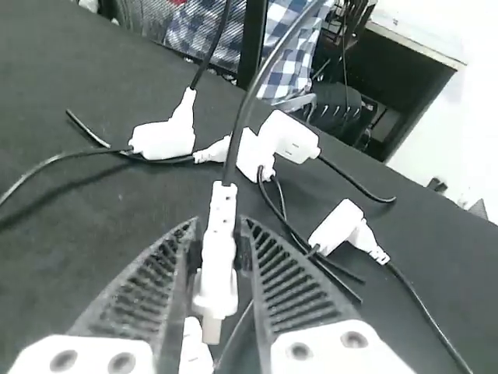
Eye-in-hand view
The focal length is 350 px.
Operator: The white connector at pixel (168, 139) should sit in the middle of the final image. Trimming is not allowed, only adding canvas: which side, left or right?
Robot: Left
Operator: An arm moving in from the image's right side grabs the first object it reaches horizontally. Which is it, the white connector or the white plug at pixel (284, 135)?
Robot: The white plug
